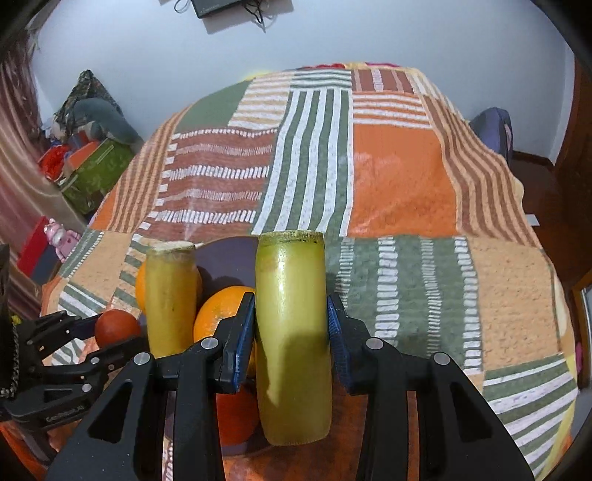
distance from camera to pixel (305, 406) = 8 centimeters
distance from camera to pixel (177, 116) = 35 centimeters
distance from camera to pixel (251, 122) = 32 centimeters
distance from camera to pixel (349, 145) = 25 centimeters
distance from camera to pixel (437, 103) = 26 centimeters
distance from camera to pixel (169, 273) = 13 centimeters
